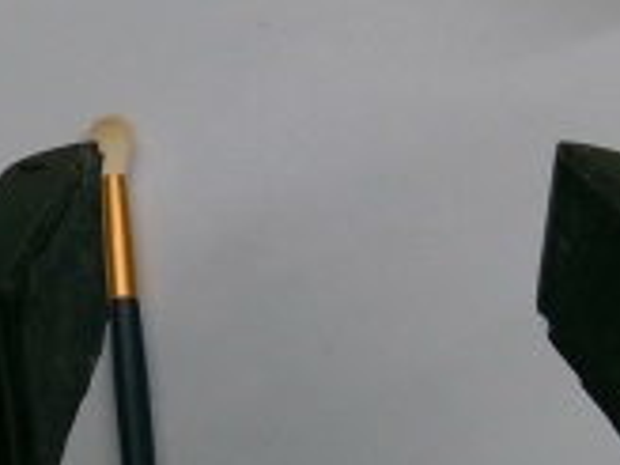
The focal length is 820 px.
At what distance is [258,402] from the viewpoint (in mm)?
199

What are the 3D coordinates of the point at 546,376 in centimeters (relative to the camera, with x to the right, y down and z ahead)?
(6.0, 3.7, 21.4)

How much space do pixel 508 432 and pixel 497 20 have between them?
0.136m

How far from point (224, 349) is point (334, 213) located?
0.050 m

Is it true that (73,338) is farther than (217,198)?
No

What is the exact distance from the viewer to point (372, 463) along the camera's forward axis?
197 mm

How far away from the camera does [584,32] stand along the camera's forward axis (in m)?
0.273

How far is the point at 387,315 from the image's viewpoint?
8.46 inches

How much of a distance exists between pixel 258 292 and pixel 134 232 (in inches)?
1.45

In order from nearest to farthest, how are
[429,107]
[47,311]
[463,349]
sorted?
[47,311]
[463,349]
[429,107]

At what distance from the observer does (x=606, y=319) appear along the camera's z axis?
95 millimetres

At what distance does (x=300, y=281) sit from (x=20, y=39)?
112 mm

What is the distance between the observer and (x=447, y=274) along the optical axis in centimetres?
22.4

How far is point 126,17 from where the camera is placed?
249mm

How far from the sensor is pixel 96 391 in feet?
0.638

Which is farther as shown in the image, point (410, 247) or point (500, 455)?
point (410, 247)

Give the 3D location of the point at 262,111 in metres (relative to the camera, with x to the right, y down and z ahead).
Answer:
(-0.014, -0.036, 0.240)

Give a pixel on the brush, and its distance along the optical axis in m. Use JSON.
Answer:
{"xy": [126, 376], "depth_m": 0.194}
